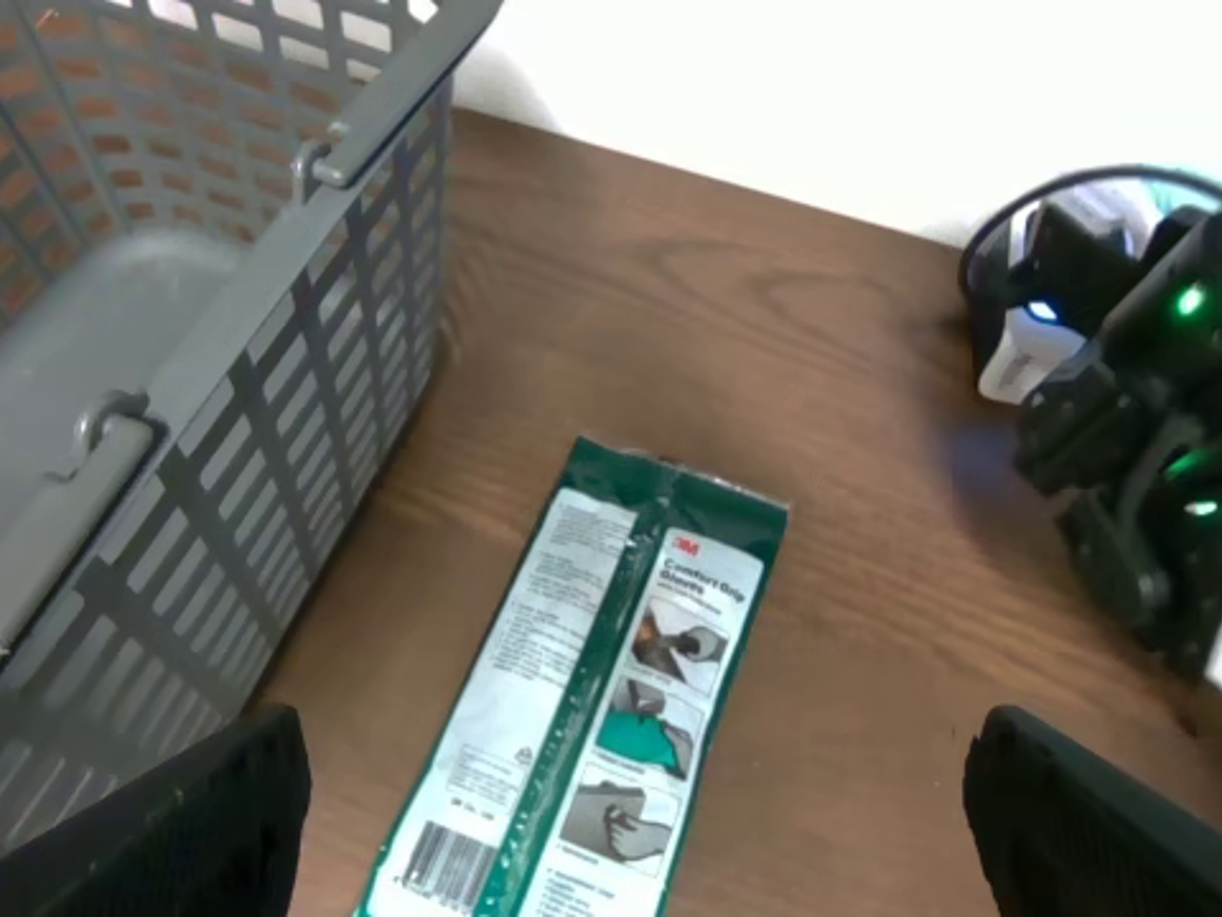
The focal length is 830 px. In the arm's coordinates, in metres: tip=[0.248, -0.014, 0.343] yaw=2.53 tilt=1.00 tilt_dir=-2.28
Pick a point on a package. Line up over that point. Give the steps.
Package: at (551, 806)
Where the gripper would land: (516, 902)
Error right in the image ≈ 0.014 m
Error up in the image ≈ 0.041 m
Image right, in the arm's axes = (cos(yaw), sin(yaw)) = (cos(2.53), sin(2.53)) = (-0.819, 0.574)
Image up, in the arm's axes = (-sin(yaw), cos(yaw)) = (-0.574, -0.819)
Move = error right * image right + error up * image up = 0.014 * (-0.819, 0.574) + 0.041 * (-0.574, -0.819) = (-0.035, -0.026) m
New position = tip + move = (0.248, -0.014) + (-0.035, -0.026) = (0.213, -0.040) m
Distance to move = sqrt((-0.035)^2 + (-0.026)^2) = 0.044 m
Already lined up (within 0.02 m)? 0.044 >= 0.02, so no
